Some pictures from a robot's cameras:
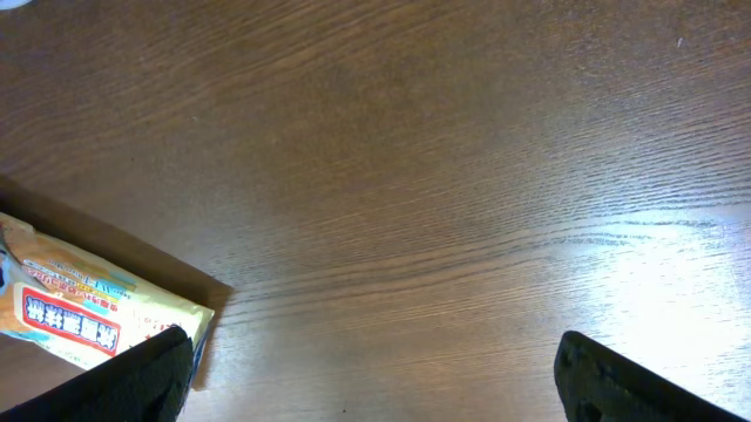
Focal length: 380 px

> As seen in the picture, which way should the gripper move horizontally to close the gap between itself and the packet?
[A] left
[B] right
[A]
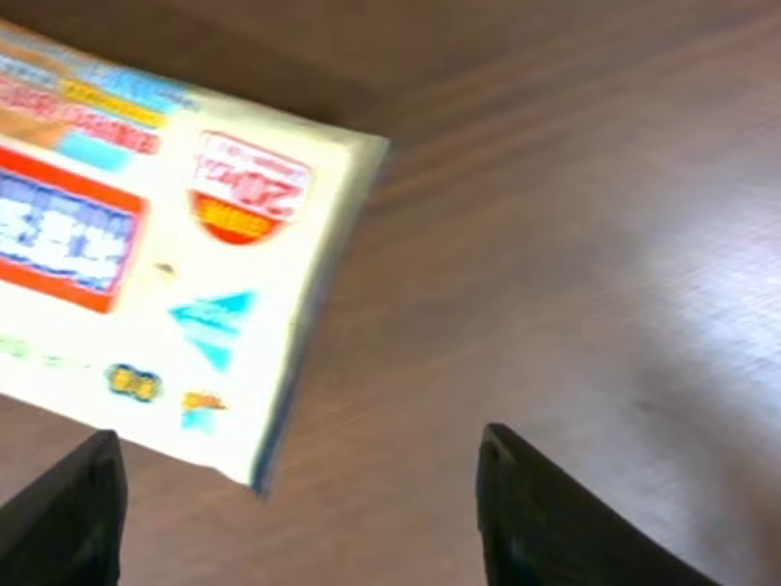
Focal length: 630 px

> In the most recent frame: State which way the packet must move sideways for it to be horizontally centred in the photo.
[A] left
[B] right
[B]
